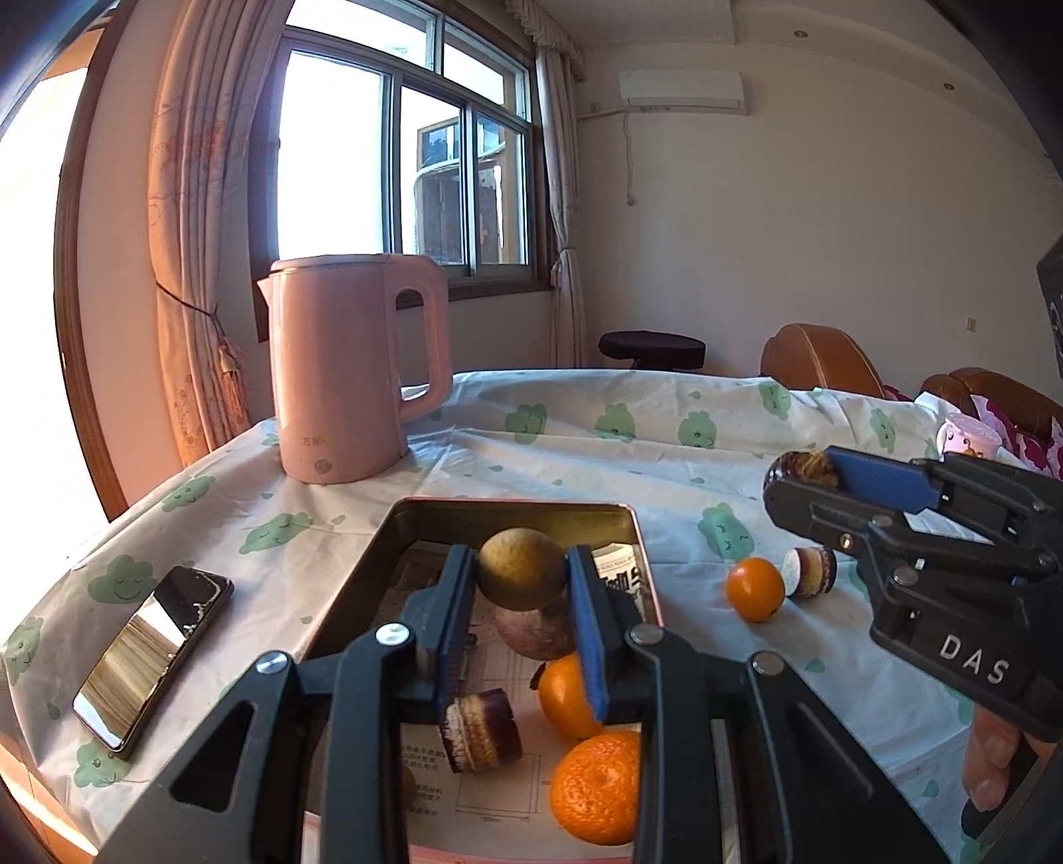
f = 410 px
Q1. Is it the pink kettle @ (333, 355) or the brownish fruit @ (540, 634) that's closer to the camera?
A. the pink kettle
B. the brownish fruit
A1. B.

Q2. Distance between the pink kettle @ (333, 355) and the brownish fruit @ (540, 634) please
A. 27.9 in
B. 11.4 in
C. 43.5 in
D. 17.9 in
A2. B.

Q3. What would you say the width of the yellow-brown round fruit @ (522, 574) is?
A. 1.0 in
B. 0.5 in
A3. A.

